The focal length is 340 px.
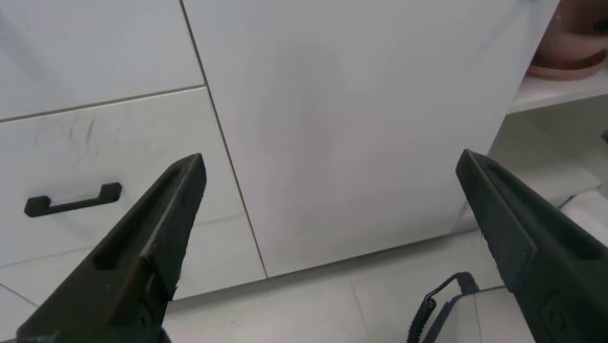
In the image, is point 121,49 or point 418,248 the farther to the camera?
point 418,248

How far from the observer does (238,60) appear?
32.5 centimetres

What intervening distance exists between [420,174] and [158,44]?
0.39m

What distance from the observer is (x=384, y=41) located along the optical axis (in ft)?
1.14

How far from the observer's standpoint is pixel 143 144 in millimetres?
367

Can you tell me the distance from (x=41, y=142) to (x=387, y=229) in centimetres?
51.2

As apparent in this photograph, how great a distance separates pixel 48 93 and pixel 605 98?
920 millimetres

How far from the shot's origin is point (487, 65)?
1.325 feet

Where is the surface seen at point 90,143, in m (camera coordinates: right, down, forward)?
(-0.216, -0.028, 0.351)

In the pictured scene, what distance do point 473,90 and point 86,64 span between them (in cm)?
41.6

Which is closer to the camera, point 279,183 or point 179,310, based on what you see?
point 279,183

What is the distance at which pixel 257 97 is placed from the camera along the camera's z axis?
1.178 feet

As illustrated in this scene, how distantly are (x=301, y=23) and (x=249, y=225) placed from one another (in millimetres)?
302

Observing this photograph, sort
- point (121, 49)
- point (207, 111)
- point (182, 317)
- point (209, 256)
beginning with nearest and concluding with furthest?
point (121, 49) → point (207, 111) → point (209, 256) → point (182, 317)

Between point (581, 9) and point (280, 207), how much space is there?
1.974ft

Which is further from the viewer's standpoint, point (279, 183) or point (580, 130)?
point (580, 130)

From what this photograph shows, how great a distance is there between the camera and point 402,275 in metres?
0.74

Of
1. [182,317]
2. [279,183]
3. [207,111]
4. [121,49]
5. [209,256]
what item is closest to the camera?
[121,49]

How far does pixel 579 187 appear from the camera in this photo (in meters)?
0.74

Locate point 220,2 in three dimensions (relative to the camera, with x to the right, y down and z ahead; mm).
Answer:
(-68, -138, 286)

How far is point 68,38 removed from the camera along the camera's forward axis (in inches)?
10.98

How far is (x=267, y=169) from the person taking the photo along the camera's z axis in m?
0.44

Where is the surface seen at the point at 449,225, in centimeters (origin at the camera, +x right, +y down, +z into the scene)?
(28.4, 10.5, 67.1)
